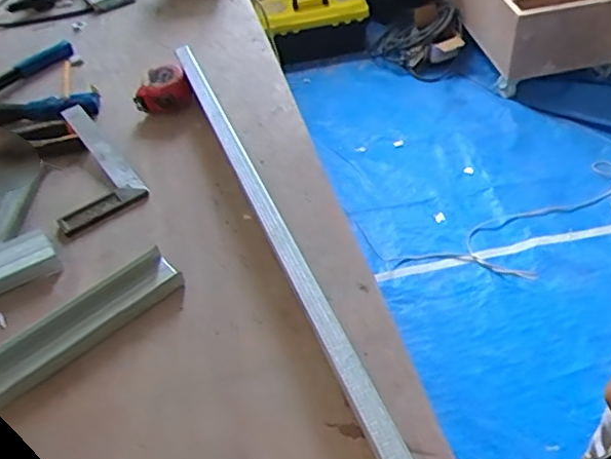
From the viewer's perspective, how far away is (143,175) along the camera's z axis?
718 millimetres

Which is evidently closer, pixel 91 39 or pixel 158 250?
pixel 158 250

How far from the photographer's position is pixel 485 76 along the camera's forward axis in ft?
7.102

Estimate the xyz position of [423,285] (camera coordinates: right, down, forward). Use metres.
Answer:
(0.300, 0.143, 1.500)

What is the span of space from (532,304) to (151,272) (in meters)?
1.085

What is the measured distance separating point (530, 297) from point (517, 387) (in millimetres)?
251

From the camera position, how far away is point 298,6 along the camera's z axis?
2.310 meters

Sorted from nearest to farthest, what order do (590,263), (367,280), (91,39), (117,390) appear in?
1. (117,390)
2. (367,280)
3. (91,39)
4. (590,263)

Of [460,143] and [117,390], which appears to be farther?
[460,143]

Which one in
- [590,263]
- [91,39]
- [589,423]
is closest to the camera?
[91,39]

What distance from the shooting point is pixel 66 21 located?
1.112m

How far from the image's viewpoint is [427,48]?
2180 millimetres

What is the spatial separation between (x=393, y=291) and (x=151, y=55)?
838 millimetres

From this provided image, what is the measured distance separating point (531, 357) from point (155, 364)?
103.7cm

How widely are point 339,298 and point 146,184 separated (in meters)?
0.294

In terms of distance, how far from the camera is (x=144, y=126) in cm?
80.5

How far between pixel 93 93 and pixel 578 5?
5.322 ft

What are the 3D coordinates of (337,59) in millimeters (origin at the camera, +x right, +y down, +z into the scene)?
(130, -695, 2406)

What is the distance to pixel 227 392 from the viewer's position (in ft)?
1.630

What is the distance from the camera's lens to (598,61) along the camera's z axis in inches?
77.51

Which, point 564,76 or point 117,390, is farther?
point 564,76

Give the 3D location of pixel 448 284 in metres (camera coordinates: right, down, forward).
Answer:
(0.360, 0.140, 1.490)

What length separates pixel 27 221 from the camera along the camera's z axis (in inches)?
26.68
